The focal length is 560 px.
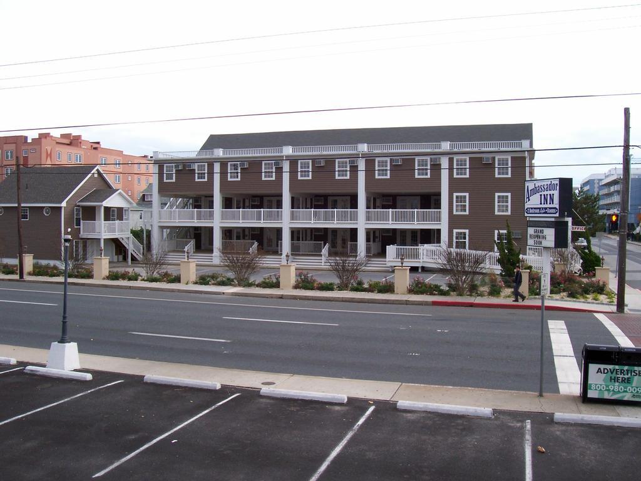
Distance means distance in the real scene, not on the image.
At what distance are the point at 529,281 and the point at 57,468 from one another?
2131cm

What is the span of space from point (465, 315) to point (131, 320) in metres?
11.0

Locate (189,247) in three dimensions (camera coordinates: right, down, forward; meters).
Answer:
(-9.99, 0.50, 42.69)

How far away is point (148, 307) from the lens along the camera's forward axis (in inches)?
820

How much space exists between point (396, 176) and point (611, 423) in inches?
1282

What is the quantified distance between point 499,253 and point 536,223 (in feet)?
64.8

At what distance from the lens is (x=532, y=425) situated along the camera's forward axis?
809 centimetres

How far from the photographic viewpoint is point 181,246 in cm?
4569

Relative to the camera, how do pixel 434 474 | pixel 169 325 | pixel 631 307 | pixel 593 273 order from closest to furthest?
pixel 434 474
pixel 169 325
pixel 631 307
pixel 593 273

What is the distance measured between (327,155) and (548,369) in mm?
30885

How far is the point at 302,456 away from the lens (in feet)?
23.0

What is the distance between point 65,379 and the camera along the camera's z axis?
10.7 metres

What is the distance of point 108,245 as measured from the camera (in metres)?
46.1

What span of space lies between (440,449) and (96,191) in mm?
42523

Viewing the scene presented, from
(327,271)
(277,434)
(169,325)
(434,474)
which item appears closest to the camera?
(434,474)

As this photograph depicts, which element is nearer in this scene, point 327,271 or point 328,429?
point 328,429

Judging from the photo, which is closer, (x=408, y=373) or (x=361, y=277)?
(x=408, y=373)

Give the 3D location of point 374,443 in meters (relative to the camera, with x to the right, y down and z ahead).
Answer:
(0.71, 2.69, 7.45)

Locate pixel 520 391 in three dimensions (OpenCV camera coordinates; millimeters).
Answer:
(3526, 2665, 9875)

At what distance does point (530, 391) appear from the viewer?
1002cm

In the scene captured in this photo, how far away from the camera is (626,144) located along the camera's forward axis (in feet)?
65.6

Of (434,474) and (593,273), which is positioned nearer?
(434,474)

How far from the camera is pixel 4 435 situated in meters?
7.74
